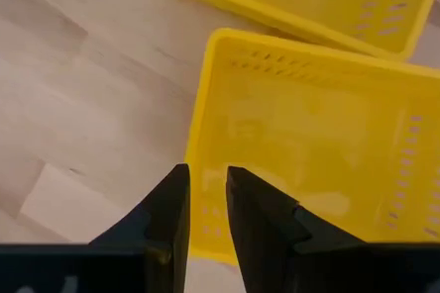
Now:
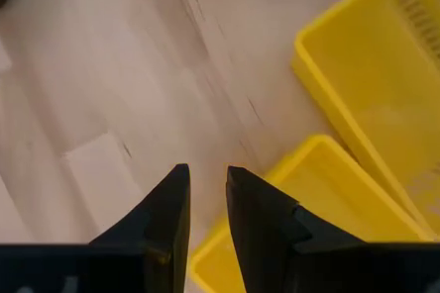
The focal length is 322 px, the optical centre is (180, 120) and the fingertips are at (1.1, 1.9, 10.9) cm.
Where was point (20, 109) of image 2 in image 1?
out of view
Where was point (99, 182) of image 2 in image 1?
[70, 215]
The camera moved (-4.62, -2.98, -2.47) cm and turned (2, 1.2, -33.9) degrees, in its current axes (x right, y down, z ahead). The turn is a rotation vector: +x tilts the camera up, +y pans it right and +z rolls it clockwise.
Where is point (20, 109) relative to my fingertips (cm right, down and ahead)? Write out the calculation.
Match in image 1: out of view, so can't triangulate
Depth: about 24.2 cm
Right of the camera: about -12.2 cm
Down from the camera: about -0.9 cm
Offset = (right, down, depth) - fingertips = (-12.2, -0.9, 24.2) - (1.1, 1.9, 10.9) = (-13.3, -2.8, 13.3) cm
Between the fingers? no
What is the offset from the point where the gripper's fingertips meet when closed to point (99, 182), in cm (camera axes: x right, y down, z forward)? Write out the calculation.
Match in image 1: (70, 215)
Lens distortion: small
Without the rotation = (70, 215) rotated by (-2, -1.2, 33.9) degrees = (24, 146)
Shift in x = 24 - 99 = -75 px
Pixels from centre = 24 - 180 = -156 px
Depth = (focal length * move right - pixels from centre * move ahead) / shift = (322 * (-4.62) - (-156) * (-2.47)) / (-75) = (-1487.64 - 385.32) / (-75) = -1872.96 / (-75) = 25.0 cm
Right of the camera = (x - centre x) * depth / focal length = (99 - 180) * 25.0 / 322 = -6.3 cm
Down from the camera = (y - centre y) * depth / focal length = (182 - 120) * 25.0 / 322 = 4.8 cm
Offset = (right, down, depth) - fingertips = (-6.3, 4.8, 25.0) - (1.1, 1.9, 10.9) = (-7.4, 2.9, 14.1) cm
Between the fingers? no
